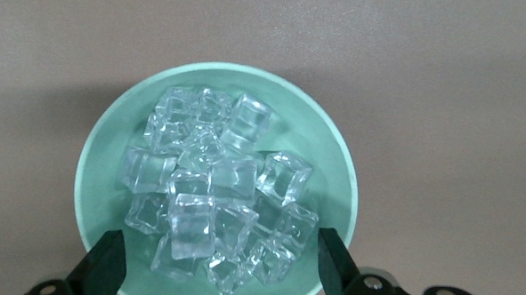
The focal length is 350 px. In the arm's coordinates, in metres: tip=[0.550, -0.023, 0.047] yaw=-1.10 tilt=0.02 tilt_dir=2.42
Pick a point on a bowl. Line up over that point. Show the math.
Bowl: at (101, 164)
Where the gripper would land: (225, 209)
Offset right in the picture ≈ -0.062 m
Offset up in the picture ≈ 0.033 m
Picture right, in the arm's axes = (cos(yaw), sin(yaw)) = (cos(-1.10), sin(-1.10)) = (0.454, -0.891)
Picture up, in the arm's axes = (-sin(yaw), cos(yaw)) = (0.891, 0.454)
Move = offset right × picture right + offset up × picture up = -0.062 × (0.454, -0.891) + 0.033 × (0.891, 0.454) = (0.001, 0.070) m
New position = tip + move = (0.550, -0.023) + (0.001, 0.070) = (0.551, 0.047) m
Length of the move = √(0.001² + 0.070²) = 0.070 m
Lined up before moving (within 0.02 m)? 0.070 ≥ 0.02, so no
